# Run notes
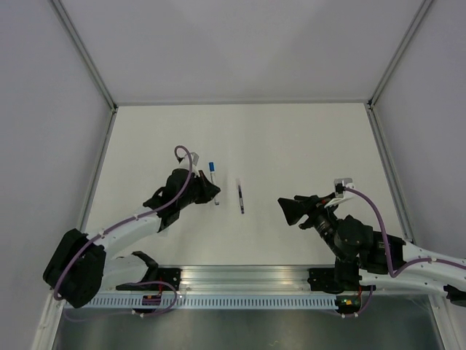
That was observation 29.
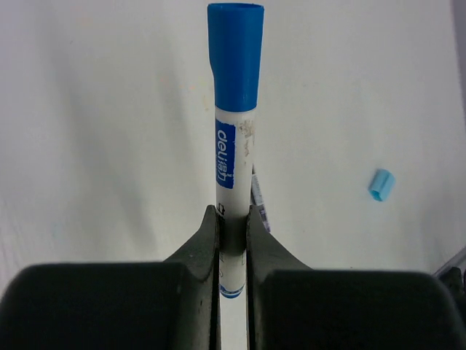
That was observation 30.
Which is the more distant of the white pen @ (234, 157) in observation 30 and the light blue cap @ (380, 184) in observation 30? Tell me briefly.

The light blue cap is farther.

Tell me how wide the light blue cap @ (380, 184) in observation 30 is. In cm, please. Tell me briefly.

Around 2.7 centimeters across.

